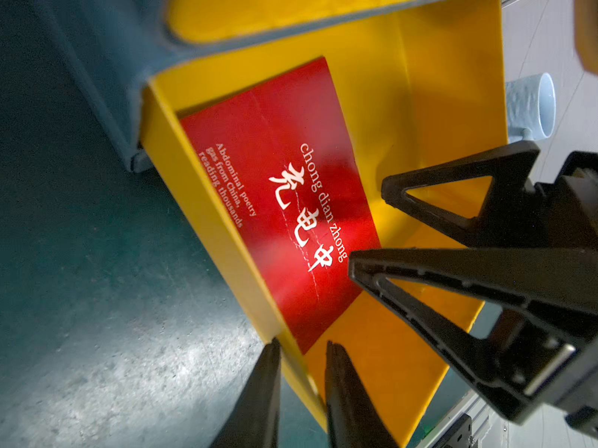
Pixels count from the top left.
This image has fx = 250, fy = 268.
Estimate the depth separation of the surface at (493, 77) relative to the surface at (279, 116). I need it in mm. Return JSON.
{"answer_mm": 29}
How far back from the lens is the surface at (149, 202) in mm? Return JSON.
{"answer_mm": 163}
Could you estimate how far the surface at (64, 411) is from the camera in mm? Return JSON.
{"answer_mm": 147}
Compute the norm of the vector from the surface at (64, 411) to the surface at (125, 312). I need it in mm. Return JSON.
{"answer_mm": 55}
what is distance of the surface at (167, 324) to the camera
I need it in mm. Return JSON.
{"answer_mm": 172}
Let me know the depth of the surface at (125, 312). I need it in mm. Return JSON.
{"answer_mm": 159}
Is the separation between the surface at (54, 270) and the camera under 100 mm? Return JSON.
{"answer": false}
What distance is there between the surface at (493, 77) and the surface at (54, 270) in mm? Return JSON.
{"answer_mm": 284}
